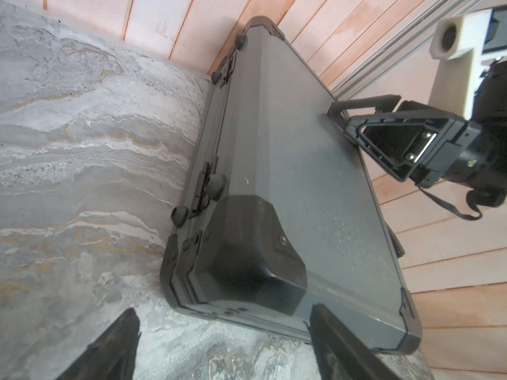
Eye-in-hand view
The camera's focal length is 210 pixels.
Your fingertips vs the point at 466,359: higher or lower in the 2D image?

Higher.

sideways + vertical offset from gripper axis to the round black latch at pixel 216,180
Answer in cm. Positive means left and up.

1, 4

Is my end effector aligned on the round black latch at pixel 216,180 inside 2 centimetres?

No.

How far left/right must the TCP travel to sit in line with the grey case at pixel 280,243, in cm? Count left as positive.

-3

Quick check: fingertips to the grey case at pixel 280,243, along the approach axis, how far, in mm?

25

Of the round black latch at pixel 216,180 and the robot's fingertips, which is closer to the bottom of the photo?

The robot's fingertips.

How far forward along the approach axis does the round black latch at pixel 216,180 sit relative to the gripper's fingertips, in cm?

6

